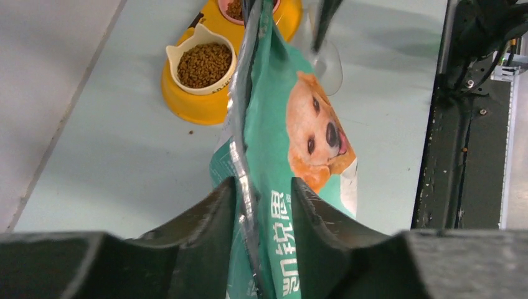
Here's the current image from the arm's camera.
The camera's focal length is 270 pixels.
Q1. Distance from the jaw tips to the bag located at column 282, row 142 along the approach axis? Answer in cm.
A1. 4.6

Q2. Find the left/right offset of the bag relative to the tips of the gripper. Answer in cm. Count right as positive.
A2. +1.5

